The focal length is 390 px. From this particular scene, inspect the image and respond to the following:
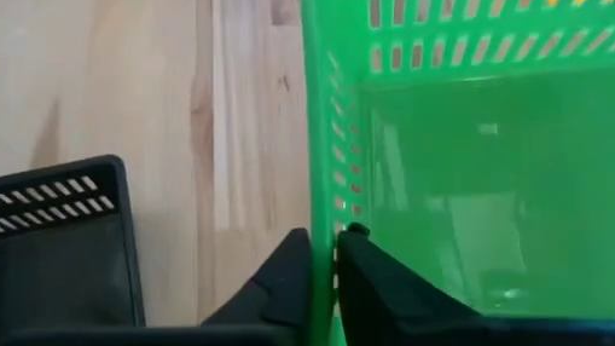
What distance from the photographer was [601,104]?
0.611 feet

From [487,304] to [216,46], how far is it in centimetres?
23.3

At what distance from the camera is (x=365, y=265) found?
0.081m

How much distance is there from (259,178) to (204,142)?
0.044 m

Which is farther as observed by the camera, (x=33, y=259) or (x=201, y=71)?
(x=201, y=71)

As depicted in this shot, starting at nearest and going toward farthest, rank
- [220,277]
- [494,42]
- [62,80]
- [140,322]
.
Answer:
[494,42] → [140,322] → [220,277] → [62,80]

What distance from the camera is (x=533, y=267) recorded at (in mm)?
175

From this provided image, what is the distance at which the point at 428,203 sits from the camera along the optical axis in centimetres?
18.2

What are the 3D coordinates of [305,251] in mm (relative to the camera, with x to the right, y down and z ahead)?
(-1, 18, 89)

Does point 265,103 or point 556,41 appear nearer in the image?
point 556,41

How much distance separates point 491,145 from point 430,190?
36mm

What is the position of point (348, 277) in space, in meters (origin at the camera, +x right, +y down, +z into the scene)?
(0.009, 0.022, 0.085)

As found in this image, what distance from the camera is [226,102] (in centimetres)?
26.7

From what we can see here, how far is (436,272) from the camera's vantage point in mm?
175

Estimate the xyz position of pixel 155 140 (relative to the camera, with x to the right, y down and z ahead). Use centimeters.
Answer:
(-10.0, -2.1, 25.2)

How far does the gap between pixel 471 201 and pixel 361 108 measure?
0.215 ft

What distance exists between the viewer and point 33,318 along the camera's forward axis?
20.5 centimetres

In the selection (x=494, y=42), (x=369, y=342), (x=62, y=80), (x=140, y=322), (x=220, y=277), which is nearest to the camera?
(x=369, y=342)

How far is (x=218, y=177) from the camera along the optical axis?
0.248 meters

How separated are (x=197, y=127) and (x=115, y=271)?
103 millimetres

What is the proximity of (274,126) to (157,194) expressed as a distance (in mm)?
87

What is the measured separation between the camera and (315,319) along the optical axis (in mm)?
90

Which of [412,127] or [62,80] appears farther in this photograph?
[62,80]
